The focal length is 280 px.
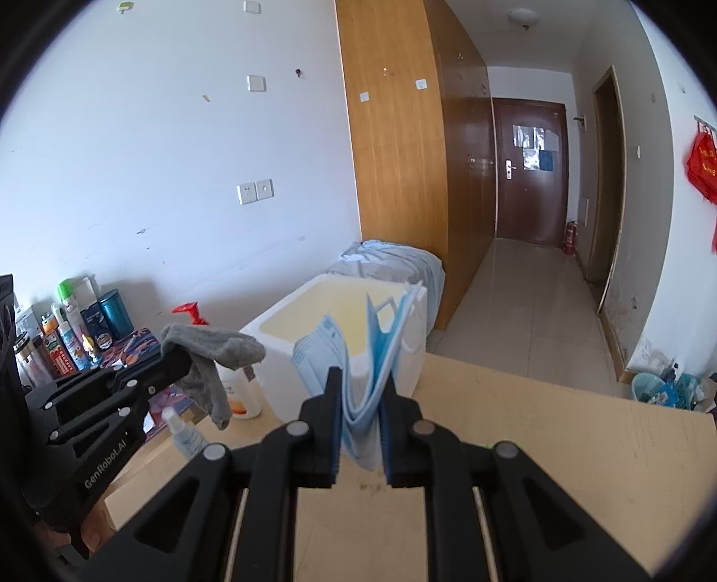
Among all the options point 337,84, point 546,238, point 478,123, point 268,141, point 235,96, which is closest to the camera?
point 235,96

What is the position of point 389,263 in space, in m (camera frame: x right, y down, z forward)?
(0.165, -0.227, 1.485)

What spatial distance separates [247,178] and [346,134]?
76.4 cm

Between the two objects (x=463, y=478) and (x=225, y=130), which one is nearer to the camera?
(x=463, y=478)

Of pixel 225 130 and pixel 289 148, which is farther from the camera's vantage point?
pixel 289 148

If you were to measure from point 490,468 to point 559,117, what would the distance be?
408.4cm

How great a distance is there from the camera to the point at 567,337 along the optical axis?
1.49 metres

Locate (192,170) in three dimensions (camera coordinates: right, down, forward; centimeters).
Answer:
(-61.9, -49.5, 78.8)

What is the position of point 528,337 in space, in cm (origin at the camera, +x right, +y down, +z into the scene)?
(112.7, 21.8, 157.5)

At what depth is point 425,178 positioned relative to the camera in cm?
136.7

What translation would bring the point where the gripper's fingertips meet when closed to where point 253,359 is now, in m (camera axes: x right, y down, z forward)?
(-0.069, -0.001, 0.035)

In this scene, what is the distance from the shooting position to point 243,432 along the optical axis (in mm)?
353

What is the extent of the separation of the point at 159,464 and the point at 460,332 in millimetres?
1742

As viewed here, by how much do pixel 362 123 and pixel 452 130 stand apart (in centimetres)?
53.3

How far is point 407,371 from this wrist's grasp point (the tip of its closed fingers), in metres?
0.21

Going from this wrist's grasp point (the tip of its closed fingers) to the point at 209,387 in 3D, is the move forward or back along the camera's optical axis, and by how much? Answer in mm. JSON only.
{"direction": "forward", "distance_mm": 32}

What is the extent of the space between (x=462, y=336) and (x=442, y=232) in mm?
683

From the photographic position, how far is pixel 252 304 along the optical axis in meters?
1.18

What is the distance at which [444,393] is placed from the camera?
39.0cm

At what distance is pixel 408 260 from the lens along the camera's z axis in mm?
1467

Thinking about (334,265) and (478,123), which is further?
(478,123)

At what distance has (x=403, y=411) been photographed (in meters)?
0.08

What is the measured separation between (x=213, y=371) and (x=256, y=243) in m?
1.08

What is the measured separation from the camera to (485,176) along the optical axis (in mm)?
2294

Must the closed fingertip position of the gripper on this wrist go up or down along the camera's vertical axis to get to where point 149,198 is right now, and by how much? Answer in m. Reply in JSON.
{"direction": "up", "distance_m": 0.401}

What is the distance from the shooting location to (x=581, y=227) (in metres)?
2.42

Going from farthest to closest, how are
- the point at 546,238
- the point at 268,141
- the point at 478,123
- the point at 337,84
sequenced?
the point at 546,238
the point at 478,123
the point at 337,84
the point at 268,141
